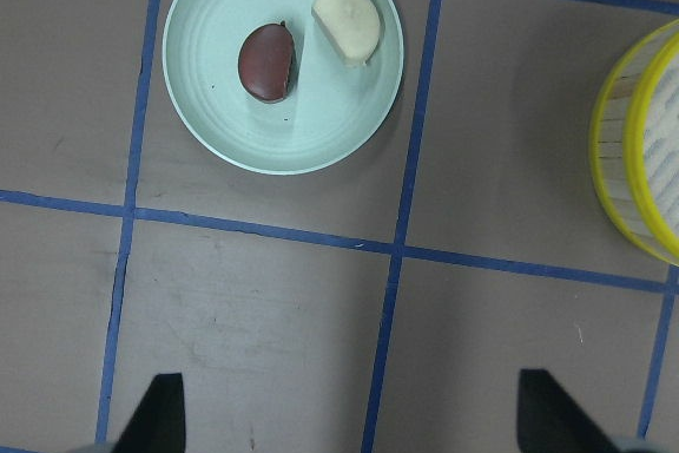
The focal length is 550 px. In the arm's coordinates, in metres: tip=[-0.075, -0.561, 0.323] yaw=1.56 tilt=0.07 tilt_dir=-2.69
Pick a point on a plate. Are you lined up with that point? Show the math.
Plate: pixel (279, 145)
Spot straight below the gripper: (330, 237)
Error right in the picture ≈ -0.044 m
Error up in the picture ≈ 0.081 m
Picture right, in the arm's axes = (cos(yaw), sin(yaw)) = (cos(1.56), sin(1.56)) = (0.011, 1.000)
Picture up, in the arm's axes = (-sin(yaw), cos(yaw)) = (-1.000, 0.011)
Move = error right × picture right + error up × picture up = -0.044 × (0.011, 1.000) + 0.081 × (-1.000, 0.011) = (-0.081, -0.043) m
Goal = tip + move = (-0.075, -0.561) + (-0.081, -0.043) = (-0.156, -0.604) m
Distance to move = √((-0.081)² + (-0.043)²) = 0.092 m
Lined up (within 0.02 m)? 0.092 ≥ 0.02, so no
